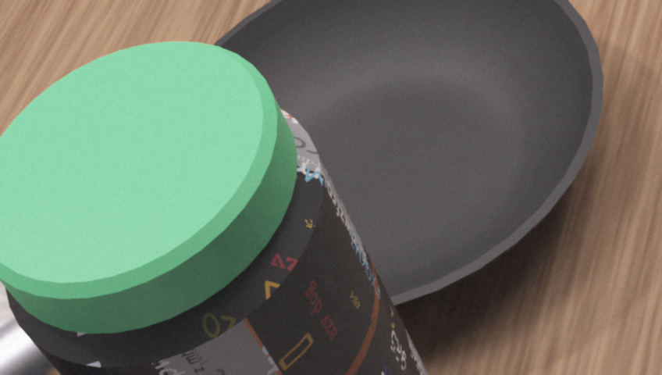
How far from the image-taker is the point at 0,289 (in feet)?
1.39

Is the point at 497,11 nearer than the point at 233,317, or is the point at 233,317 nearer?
the point at 233,317

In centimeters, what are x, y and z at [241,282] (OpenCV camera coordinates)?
(-1.6, 1.7, 25.4)

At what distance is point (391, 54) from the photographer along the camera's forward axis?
0.45 m

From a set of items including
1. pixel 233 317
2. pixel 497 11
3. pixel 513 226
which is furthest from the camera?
pixel 497 11

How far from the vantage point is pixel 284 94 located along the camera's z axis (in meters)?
0.46

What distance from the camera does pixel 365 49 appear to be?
1.499 feet

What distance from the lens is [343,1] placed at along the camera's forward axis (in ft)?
1.50

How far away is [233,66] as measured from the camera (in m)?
0.27

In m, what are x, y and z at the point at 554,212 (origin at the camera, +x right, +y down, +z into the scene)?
(0.064, 0.007, 0.403)

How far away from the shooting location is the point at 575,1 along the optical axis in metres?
0.46

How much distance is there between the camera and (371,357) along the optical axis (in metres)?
0.29

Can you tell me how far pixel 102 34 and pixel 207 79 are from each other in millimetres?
266

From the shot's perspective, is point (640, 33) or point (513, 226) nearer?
point (513, 226)

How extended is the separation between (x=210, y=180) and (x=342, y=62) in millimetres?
213

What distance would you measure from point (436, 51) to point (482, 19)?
0.02m

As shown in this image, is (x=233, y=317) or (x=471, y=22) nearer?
(x=233, y=317)

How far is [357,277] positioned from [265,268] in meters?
0.03

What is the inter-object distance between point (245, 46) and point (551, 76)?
0.10 metres

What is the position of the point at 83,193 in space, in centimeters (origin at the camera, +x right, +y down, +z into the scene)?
(-4.5, 0.1, 25.8)

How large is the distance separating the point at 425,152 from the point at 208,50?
16.5 cm

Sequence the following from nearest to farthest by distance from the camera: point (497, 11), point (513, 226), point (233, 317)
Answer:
point (233, 317), point (513, 226), point (497, 11)

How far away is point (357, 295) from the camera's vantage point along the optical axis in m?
0.28
